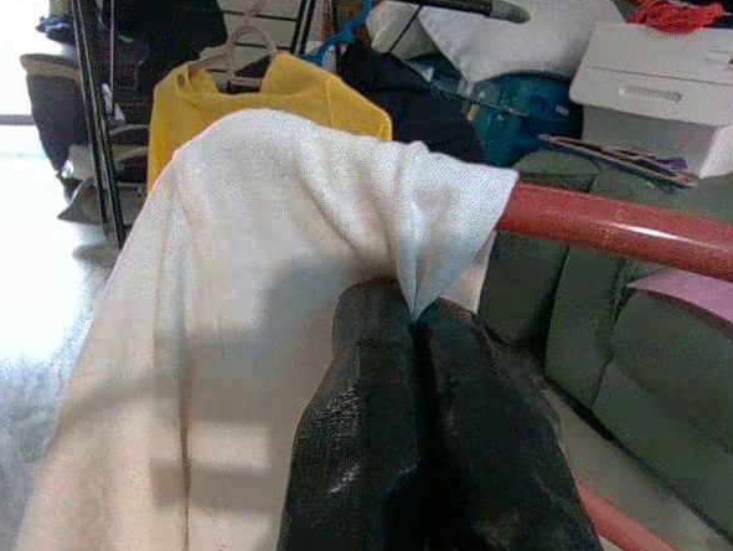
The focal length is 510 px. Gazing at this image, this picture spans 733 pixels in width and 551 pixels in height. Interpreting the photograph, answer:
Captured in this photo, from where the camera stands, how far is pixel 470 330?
0.252ft

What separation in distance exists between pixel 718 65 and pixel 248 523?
1252mm

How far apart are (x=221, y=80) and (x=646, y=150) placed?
0.978 meters

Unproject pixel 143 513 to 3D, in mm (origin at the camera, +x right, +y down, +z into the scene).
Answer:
(-56, 59, 124)

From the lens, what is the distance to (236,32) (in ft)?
2.034

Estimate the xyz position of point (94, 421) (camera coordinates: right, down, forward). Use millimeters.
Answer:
(-68, 37, 125)

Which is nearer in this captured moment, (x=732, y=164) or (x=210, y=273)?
(x=210, y=273)

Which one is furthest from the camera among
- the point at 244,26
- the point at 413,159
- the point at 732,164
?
the point at 732,164

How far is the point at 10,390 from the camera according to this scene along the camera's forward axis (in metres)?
0.982

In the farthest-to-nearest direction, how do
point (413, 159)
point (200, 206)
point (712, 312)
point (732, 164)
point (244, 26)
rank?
point (732, 164) → point (712, 312) → point (244, 26) → point (200, 206) → point (413, 159)

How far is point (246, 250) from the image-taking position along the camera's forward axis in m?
0.113

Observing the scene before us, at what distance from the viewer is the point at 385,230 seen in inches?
3.58

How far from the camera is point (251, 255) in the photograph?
0.113 meters

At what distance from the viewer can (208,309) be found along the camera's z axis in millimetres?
119

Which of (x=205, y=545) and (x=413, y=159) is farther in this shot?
(x=205, y=545)

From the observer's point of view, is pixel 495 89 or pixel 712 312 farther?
pixel 495 89

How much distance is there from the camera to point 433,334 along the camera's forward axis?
7.6 cm

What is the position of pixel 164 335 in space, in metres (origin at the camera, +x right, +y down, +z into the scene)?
(-0.049, 0.014, 0.120)

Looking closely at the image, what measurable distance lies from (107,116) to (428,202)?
1.136 meters

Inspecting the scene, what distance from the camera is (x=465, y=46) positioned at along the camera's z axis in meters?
1.214

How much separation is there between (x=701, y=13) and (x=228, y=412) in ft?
4.266

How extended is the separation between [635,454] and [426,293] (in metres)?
1.142

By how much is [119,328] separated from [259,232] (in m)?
0.045
